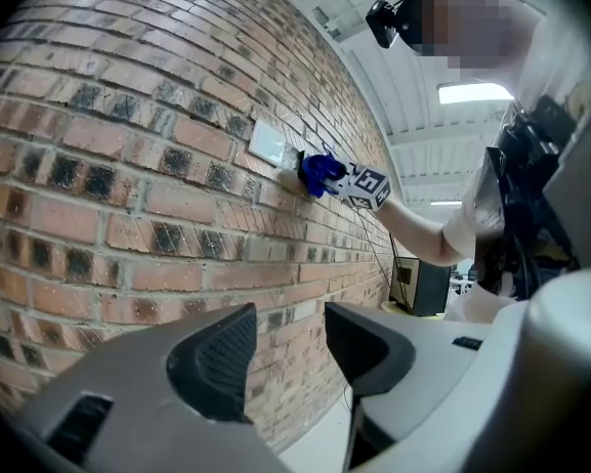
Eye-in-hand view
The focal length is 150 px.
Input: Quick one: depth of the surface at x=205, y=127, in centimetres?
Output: 21.4
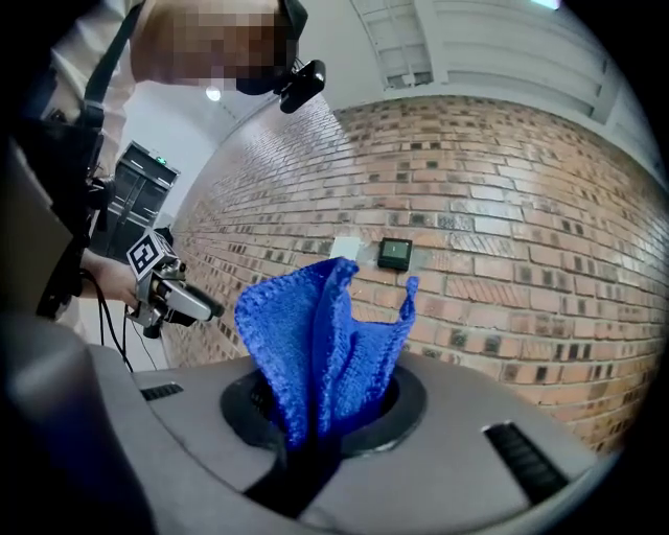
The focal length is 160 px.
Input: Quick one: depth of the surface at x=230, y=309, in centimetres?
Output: 69.9
